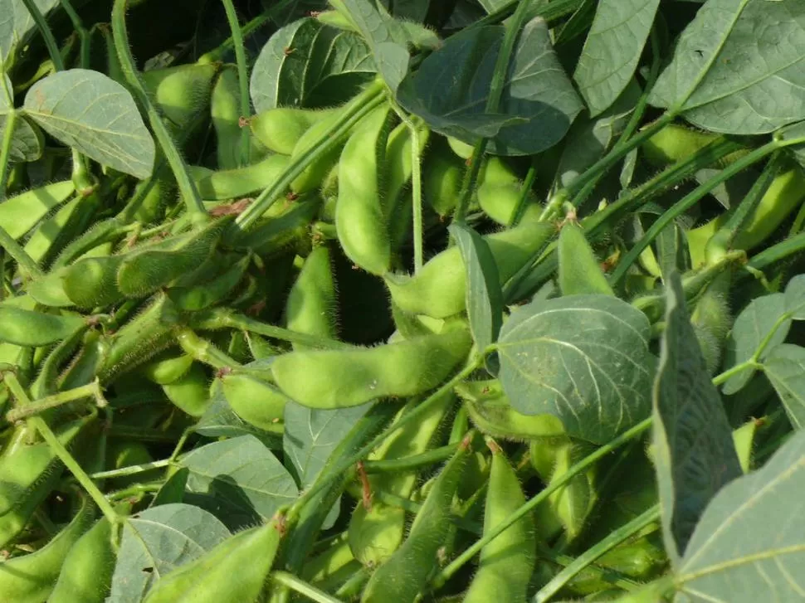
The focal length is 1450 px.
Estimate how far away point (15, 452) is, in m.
0.43
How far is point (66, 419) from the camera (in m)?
0.44
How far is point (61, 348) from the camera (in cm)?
43.7
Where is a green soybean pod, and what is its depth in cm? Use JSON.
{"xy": [369, 371], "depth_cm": 39.2}
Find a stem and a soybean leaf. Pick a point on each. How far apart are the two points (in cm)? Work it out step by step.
Stem: pixel (539, 499), depth ≈ 37.3 cm
Soybean leaf: pixel (687, 428), depth ≈ 32.1 cm
Offset across the image ≈ 3.6 cm
Depth offset = 37.3 - 32.1 = 5.2 cm
Distance = √(offset across the image² + depth offset²) = √(3.6² + 5.2²) = 6.3 cm
